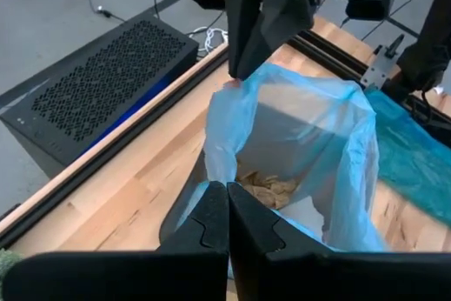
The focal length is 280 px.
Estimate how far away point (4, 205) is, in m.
1.137
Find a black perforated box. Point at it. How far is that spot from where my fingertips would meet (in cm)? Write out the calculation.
Where the fingertips would meet: pixel (230, 196), depth ≈ 11.0 cm
Black perforated box: pixel (99, 84), depth ≈ 82.3 cm
Forward = object depth - fingertip depth = 82.3 - 11.0 = 71.3 cm
Right of the fingertips ≈ -31.9 cm
Down from the fingertips ≈ -20.2 cm
Distance = √(forward² + right² + down²) = √(71.3² + (-31.9)² + (-20.2)²) = 80.7 cm
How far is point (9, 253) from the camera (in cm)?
33.3
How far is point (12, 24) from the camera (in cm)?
161.4
